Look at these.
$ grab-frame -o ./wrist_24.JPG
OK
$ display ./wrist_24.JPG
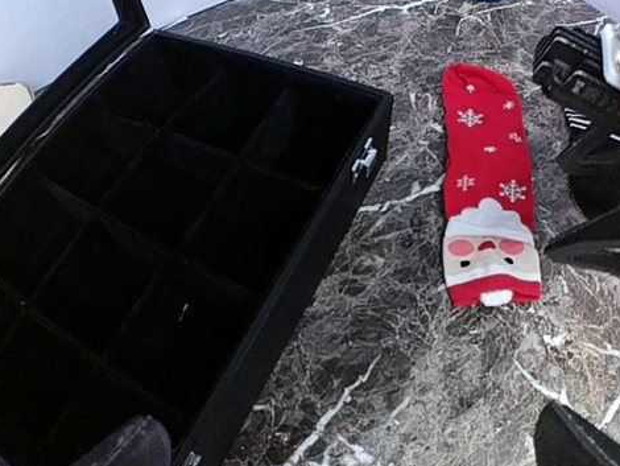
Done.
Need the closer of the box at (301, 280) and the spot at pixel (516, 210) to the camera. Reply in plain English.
Closer: the box at (301, 280)
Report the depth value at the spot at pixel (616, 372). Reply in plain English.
Roughly 27.4 centimeters from the viewpoint.
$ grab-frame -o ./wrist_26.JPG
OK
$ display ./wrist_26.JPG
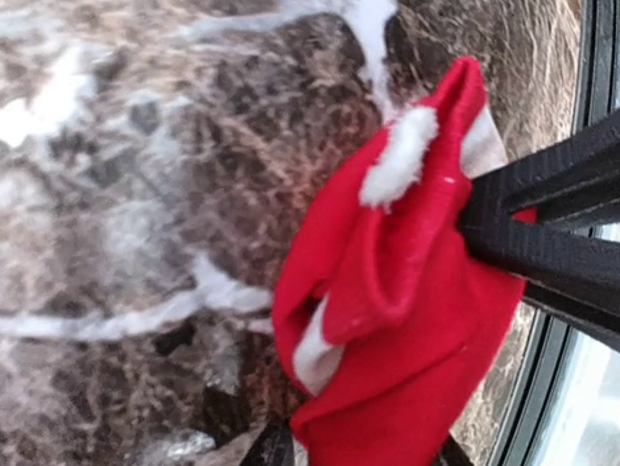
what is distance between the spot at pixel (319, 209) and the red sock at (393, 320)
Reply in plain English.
About 2.6 centimeters apart.
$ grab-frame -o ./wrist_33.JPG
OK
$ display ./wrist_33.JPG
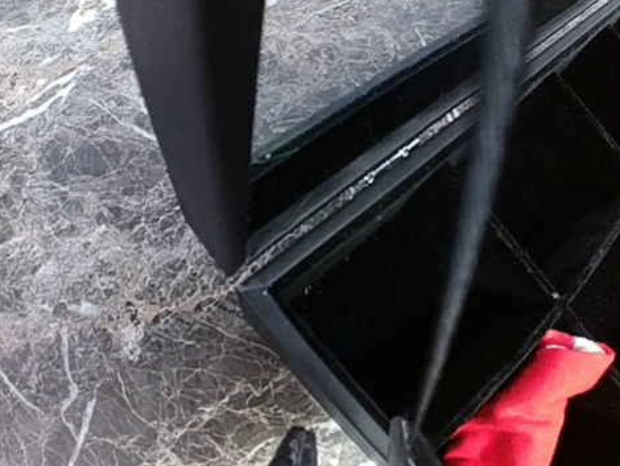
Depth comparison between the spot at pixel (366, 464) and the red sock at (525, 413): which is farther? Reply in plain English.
That would be the spot at pixel (366, 464).
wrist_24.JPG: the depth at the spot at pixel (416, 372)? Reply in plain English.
I'd estimate 29.3 centimeters.
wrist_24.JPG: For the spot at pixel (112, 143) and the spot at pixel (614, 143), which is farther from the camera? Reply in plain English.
The farther one is the spot at pixel (112, 143).
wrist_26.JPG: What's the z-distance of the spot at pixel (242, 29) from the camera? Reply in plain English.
About 7.7 centimeters.
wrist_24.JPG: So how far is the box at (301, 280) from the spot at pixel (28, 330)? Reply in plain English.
Just about 19.8 centimeters.
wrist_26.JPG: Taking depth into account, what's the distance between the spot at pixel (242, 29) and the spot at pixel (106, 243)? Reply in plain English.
I'd say 4.5 centimeters.
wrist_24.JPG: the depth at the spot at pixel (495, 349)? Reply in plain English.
The camera is 29.5 centimeters from the spot at pixel (495, 349).
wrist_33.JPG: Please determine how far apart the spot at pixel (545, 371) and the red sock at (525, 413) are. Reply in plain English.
Approximately 1.7 centimeters.
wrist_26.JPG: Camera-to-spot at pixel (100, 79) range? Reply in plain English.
The camera is 6.5 centimeters from the spot at pixel (100, 79).
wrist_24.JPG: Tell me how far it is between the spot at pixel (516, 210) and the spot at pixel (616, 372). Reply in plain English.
I get 15.5 centimeters.
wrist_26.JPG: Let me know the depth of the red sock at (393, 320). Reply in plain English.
Approximately 7.4 centimeters.
